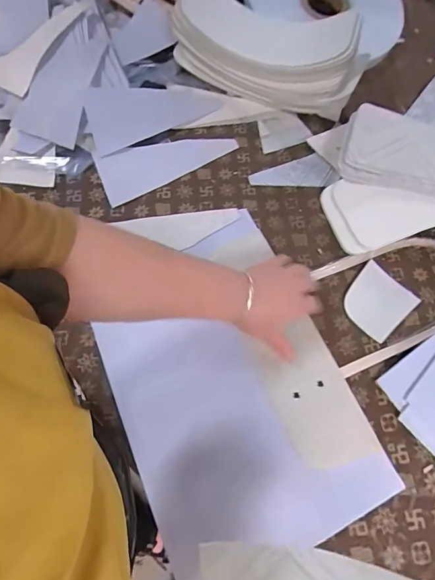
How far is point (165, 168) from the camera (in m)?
0.645
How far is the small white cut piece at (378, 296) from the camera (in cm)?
55.2
